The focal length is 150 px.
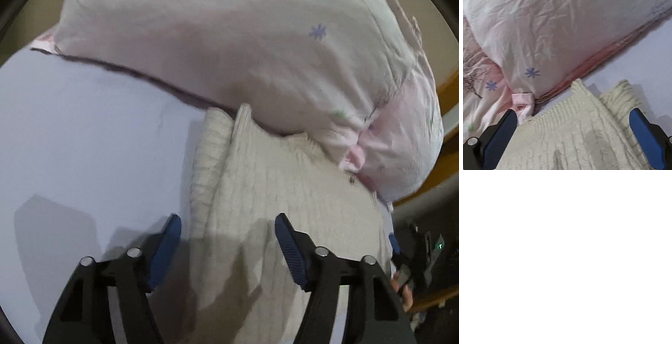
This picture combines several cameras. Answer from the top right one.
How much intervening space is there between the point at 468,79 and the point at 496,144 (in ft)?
0.80

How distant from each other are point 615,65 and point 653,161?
138 millimetres

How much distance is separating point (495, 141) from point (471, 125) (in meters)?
0.27

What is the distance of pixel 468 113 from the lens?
0.879ft

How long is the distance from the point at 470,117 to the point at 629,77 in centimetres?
31.7

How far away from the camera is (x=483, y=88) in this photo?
26.3 cm

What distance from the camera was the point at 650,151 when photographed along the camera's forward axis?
7.1 centimetres

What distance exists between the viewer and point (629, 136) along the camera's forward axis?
10.9 cm

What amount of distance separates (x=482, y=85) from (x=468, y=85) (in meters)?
0.03

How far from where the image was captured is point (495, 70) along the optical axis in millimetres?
259

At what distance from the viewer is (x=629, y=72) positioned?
0.17 meters

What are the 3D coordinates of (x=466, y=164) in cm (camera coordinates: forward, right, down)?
(5.1, -4.9, 3.9)

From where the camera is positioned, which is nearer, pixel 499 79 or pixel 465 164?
pixel 465 164

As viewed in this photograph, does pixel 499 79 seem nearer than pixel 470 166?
No

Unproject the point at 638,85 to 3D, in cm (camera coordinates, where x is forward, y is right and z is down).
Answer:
(14.8, 7.8, 0.1)

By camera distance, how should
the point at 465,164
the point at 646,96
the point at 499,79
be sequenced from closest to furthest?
1. the point at 465,164
2. the point at 646,96
3. the point at 499,79

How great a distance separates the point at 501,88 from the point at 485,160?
21.1 cm

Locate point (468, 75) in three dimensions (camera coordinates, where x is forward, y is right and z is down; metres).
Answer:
(0.253, -0.200, -0.017)

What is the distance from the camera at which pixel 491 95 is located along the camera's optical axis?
0.26m

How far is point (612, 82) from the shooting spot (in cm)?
17.3

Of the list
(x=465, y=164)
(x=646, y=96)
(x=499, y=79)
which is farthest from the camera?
(x=499, y=79)

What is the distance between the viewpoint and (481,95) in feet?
0.87
